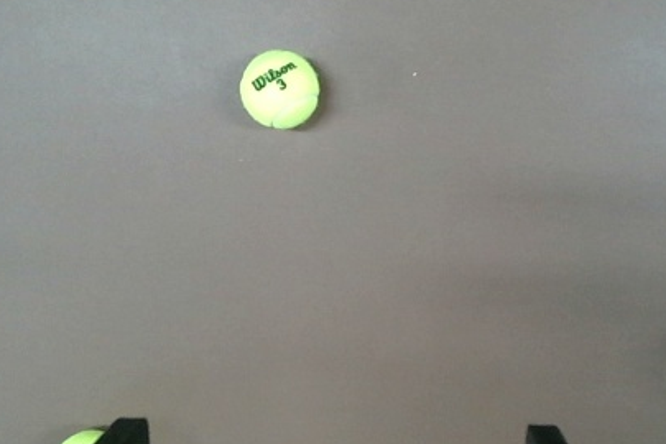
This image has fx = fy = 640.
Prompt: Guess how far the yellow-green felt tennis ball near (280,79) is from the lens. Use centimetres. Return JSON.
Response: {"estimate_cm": 53.7}

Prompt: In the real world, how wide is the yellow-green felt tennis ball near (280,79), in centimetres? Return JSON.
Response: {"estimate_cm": 6.7}

